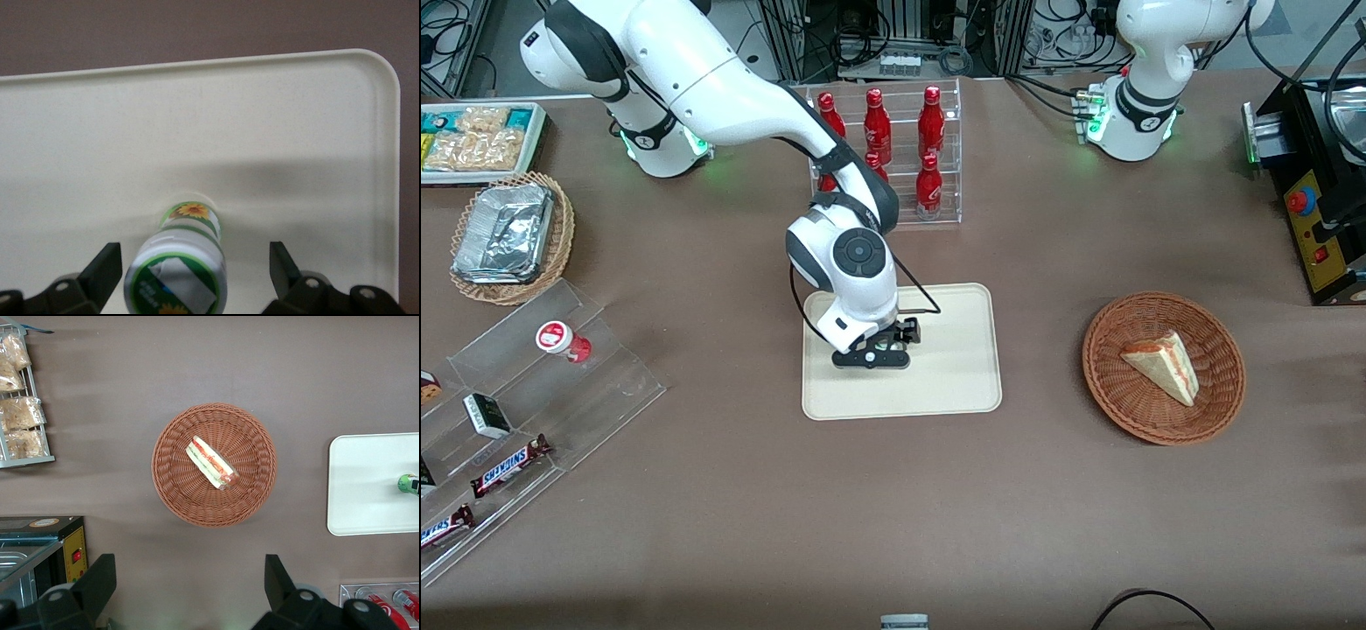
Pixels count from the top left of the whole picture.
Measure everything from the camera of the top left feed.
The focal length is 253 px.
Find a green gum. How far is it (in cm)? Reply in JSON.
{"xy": [180, 275], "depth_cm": 12.7}
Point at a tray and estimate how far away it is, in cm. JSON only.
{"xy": [294, 131], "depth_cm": 20.3}
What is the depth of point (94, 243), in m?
0.22
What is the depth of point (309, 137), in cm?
20.4
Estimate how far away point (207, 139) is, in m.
0.20
